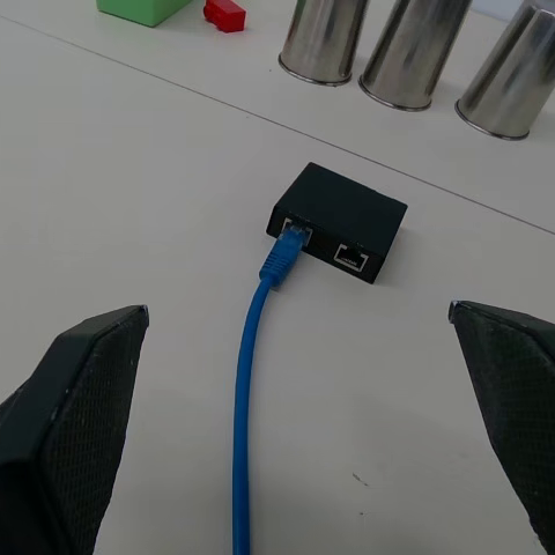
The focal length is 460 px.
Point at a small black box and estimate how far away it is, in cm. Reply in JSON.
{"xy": [354, 222], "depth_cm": 21.2}
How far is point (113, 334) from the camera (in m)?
0.081
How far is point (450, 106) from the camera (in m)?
0.367
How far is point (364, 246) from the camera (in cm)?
20.2
